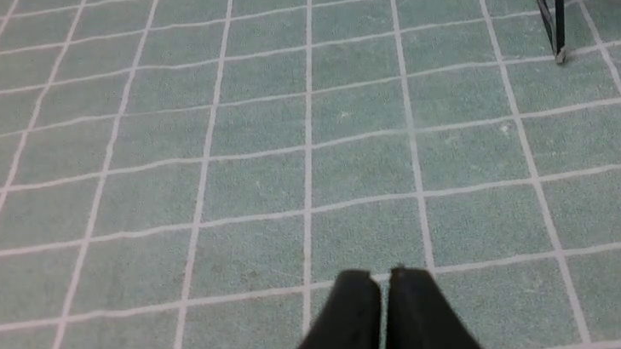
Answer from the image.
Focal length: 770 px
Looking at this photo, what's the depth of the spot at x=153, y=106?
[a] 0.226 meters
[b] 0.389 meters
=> b
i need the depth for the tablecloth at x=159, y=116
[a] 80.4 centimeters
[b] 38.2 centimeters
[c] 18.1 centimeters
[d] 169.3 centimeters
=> b
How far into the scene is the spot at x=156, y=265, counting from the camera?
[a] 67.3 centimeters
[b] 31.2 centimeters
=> b
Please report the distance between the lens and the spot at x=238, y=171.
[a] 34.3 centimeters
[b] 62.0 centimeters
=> a
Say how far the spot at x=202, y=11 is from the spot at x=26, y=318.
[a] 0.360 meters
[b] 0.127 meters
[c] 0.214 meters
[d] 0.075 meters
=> c
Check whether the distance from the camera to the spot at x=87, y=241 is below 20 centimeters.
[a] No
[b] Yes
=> a
